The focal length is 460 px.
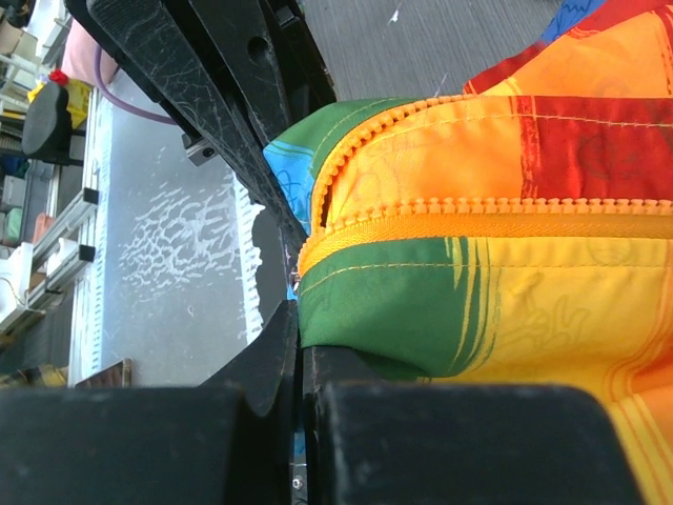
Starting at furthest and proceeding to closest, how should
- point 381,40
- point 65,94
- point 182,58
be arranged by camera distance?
point 65,94
point 381,40
point 182,58

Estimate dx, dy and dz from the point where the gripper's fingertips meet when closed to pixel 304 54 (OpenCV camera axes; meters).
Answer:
(-0.002, -0.105, 0.048)

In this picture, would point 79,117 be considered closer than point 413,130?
No

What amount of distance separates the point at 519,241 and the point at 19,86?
182.01 inches

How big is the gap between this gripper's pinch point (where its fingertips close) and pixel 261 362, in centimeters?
5.7

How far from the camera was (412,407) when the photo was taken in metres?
0.033

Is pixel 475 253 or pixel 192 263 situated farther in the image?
pixel 192 263

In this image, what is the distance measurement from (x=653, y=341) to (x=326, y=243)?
8.5 cm

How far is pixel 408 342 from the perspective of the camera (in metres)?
0.106

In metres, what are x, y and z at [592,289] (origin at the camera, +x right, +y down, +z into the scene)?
(0.061, 0.009, 0.113)

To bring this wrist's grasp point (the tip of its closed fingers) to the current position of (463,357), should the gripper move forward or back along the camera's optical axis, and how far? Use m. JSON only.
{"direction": "back", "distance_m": 0.038}

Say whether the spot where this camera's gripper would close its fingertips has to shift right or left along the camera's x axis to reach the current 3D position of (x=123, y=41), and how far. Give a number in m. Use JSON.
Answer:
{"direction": "left", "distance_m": 0.061}

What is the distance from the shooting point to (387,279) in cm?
10.6

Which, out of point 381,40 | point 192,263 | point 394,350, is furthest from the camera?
point 192,263

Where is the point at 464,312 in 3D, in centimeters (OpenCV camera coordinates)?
(3.0, 1.4, 10.9)

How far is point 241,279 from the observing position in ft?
1.579

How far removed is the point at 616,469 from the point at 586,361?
0.098m

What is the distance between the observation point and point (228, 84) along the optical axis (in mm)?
166

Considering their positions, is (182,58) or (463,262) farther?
(182,58)

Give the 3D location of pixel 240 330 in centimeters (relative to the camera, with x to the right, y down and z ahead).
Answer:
(-10.0, 8.1, 46.5)

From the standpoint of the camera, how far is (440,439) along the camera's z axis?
32 mm

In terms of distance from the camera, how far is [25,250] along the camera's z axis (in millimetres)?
933

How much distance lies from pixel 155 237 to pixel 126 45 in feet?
1.684

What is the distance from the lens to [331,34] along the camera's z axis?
481 mm

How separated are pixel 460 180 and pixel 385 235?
2.4 cm

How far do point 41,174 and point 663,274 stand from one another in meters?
4.226

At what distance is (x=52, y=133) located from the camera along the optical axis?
1.595 metres
